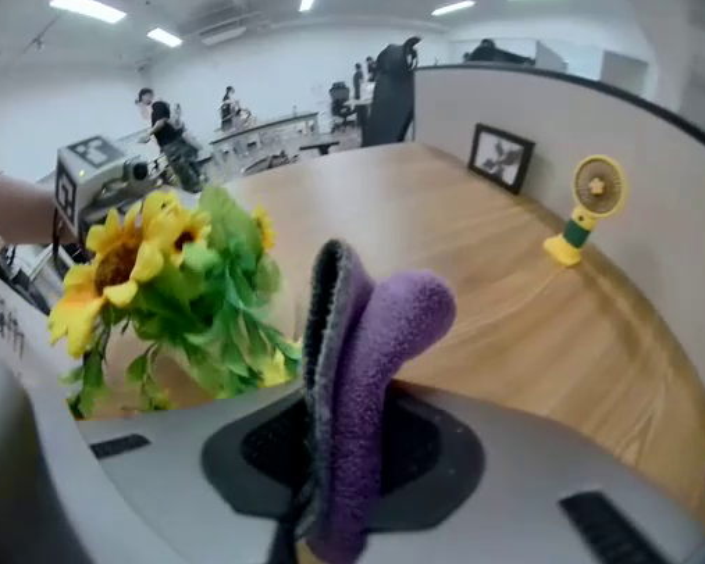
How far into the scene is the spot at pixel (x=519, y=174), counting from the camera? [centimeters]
about 32.2 cm
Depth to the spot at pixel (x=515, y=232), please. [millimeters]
about 276 mm
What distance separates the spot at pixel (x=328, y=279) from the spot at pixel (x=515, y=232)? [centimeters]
about 33.6 cm
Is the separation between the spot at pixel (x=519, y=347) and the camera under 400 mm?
yes
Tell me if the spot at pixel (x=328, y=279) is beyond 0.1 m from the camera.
no
